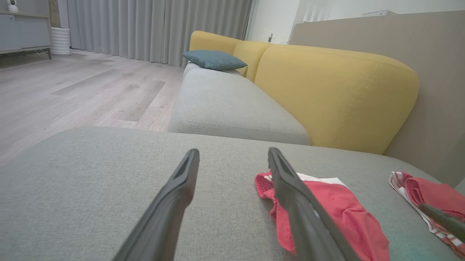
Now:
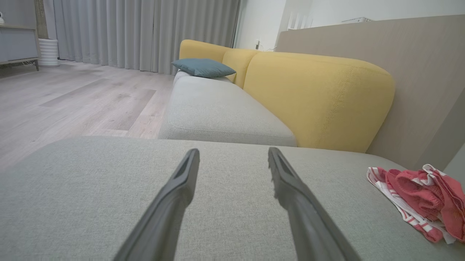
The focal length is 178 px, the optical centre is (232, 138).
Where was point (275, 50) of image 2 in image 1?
[289, 43]
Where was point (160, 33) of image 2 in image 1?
[171, 24]
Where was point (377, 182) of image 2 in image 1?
[401, 188]
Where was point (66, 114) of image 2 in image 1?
[76, 103]
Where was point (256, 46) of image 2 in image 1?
[269, 39]
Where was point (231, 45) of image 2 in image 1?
[243, 37]
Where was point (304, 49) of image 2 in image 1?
[320, 43]
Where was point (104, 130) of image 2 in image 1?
[114, 121]
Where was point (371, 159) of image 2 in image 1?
[390, 162]
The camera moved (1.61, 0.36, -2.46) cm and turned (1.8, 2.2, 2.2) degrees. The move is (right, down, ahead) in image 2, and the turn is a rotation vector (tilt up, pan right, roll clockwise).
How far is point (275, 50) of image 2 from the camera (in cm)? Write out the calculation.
In image 1: (289, 43)
Lens distortion: small
Corrected for the turn = (289, 43) rotated by (-1.8, -2.2, -2.2) degrees = (277, 49)
Parallax in x = 277 - 275 = 2 px, too small to triangulate
Estimated depth ≈ 180.1 cm
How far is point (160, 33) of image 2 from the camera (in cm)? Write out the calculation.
In image 1: (171, 24)
Lens distortion: small
Corrected for the turn = (171, 24) rotated by (-1.8, -2.2, -2.2) degrees = (160, 33)
Parallax in x = 160 - 160 = 0 px, too small to triangulate
Estimated depth ≈ 311.6 cm
